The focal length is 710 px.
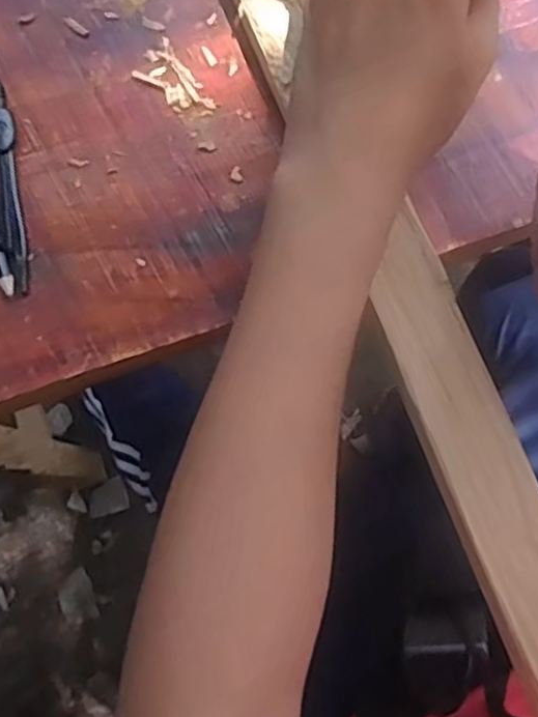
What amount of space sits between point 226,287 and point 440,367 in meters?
0.109

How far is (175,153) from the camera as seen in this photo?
1.183 feet

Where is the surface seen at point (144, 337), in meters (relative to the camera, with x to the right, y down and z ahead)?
(-0.056, -0.011, 0.341)

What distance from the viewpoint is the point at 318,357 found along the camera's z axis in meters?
0.291

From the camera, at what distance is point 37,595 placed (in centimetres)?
119.9

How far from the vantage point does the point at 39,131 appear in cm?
36.2

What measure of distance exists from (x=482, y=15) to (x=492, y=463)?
0.621ft

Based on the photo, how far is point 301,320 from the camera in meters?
0.286

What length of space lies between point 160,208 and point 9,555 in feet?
3.290

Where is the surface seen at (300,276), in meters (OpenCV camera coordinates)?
(0.014, -0.034, 0.285)

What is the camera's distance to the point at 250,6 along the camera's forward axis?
34.7cm

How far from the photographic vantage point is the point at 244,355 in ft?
0.946

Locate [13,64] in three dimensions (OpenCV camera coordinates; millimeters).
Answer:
(-127, -150, 370)

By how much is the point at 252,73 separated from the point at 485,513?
0.247 metres

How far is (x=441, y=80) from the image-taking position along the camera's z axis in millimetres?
276

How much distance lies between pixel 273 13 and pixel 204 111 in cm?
5.9

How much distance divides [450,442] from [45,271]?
20.3 centimetres

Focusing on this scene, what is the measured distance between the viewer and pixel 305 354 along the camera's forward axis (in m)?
0.287
